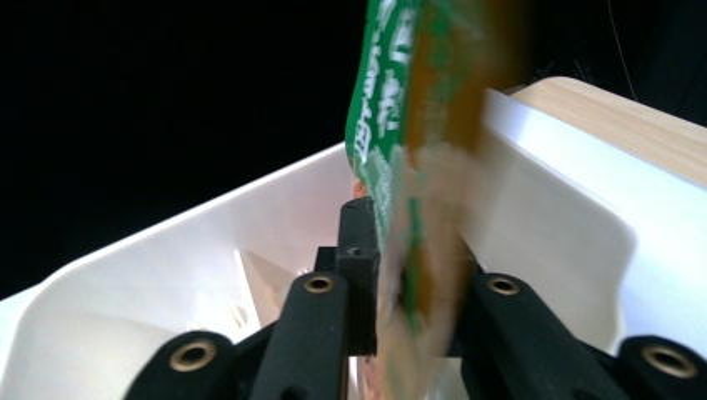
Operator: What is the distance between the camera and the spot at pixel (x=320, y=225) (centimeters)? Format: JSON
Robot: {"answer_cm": 22.1}
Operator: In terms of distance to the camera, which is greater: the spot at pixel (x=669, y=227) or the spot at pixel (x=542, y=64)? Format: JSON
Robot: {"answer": "spot at pixel (x=542, y=64)"}
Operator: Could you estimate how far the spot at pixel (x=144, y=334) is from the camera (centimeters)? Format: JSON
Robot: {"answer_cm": 20.5}
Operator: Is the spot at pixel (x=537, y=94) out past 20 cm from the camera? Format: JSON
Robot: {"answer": true}
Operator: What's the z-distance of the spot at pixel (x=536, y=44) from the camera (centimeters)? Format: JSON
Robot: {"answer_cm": 116.3}
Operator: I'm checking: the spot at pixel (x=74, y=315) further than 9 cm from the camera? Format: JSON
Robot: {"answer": true}
